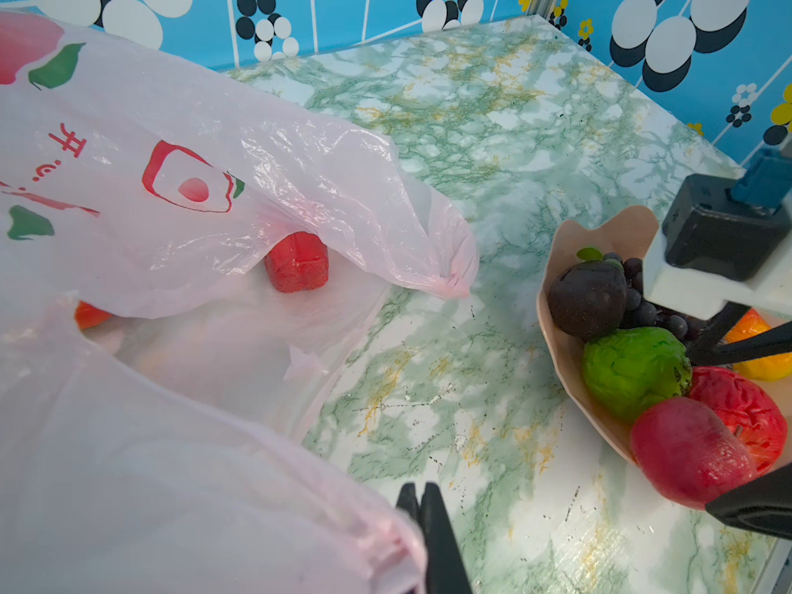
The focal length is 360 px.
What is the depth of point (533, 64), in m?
0.609
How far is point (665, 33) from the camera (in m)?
0.619
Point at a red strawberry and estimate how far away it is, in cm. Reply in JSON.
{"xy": [296, 262], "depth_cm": 28.5}
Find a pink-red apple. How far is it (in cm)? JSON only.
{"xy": [685, 447], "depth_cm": 20.3}
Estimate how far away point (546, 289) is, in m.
0.302
